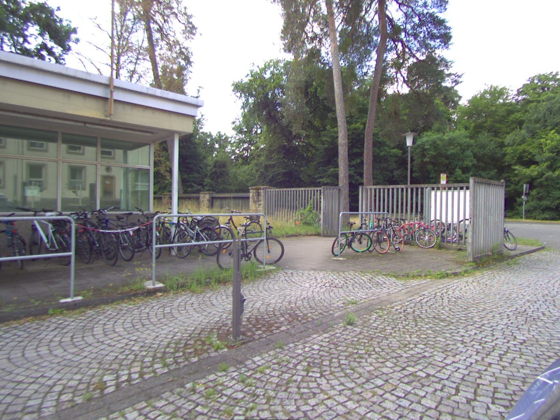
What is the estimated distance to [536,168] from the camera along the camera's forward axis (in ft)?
139

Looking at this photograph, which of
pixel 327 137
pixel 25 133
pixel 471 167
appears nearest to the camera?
pixel 25 133

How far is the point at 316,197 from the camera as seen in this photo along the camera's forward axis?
16354mm

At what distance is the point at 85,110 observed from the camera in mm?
6927

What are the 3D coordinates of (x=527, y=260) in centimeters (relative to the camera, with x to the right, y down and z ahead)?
(730, 142, 1049)

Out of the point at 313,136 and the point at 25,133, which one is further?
the point at 313,136

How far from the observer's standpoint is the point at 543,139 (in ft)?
142

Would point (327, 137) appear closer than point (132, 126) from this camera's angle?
No

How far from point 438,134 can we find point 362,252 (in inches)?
1490

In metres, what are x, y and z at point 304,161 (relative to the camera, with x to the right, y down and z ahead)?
(3.27, -6.30, 46.70)

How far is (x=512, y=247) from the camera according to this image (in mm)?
12565

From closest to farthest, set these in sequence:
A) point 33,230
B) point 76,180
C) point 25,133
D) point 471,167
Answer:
1. point 33,230
2. point 25,133
3. point 76,180
4. point 471,167

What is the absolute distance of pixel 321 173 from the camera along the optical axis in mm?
43248

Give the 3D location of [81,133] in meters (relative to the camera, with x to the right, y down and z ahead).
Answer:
(-5.14, -1.91, 8.81)

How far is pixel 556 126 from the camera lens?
45.1 metres

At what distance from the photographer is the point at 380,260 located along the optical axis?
8.70m

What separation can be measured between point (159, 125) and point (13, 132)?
10.8 feet

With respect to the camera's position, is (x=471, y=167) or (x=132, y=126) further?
(x=471, y=167)

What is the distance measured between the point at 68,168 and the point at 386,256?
11.2m

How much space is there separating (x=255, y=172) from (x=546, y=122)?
3809 centimetres

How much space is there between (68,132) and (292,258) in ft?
21.7

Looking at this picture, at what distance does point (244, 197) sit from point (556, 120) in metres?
43.4

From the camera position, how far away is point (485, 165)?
4944cm
